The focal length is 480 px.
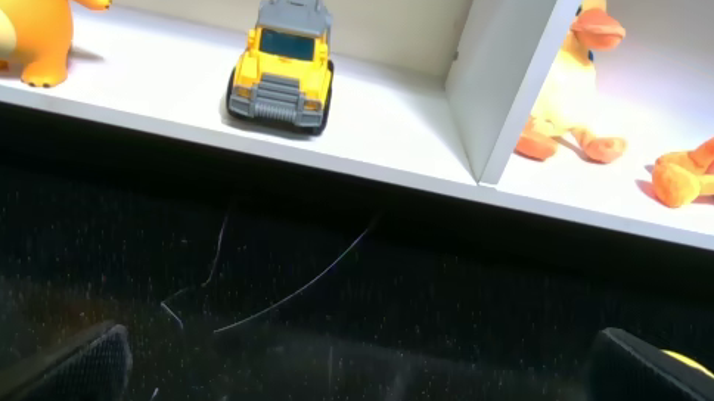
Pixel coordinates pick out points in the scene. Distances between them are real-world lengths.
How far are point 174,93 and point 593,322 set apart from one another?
342mm

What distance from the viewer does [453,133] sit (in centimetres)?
36.3

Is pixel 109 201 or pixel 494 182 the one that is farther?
pixel 109 201

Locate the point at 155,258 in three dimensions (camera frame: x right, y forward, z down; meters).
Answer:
(-0.134, 0.310, 0.039)

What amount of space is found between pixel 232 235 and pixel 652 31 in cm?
37.3

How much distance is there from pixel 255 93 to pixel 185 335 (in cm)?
14.5

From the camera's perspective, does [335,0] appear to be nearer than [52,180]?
No

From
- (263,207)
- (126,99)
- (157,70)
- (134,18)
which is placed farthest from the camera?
(134,18)

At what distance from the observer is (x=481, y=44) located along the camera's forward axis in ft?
1.188

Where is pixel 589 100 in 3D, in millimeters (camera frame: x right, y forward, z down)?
(174, 371, -75)

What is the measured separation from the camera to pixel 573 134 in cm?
37.7

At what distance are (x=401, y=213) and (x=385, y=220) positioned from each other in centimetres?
2.4

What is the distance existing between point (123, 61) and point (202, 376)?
0.234 meters

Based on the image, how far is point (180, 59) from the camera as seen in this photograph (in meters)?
0.363

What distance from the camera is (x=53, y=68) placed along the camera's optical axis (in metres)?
0.281

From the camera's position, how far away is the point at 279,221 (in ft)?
1.231

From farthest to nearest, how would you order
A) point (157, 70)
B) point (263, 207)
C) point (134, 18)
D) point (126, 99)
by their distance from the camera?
1. point (134, 18)
2. point (263, 207)
3. point (157, 70)
4. point (126, 99)

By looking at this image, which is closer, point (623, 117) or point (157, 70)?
point (157, 70)

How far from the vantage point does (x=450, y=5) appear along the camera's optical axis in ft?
1.397

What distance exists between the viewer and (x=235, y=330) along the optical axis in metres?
0.278

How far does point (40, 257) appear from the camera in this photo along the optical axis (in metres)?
0.288

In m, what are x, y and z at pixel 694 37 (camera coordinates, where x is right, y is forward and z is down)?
(0.273, 0.404, -0.132)

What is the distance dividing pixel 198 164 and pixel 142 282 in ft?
0.489
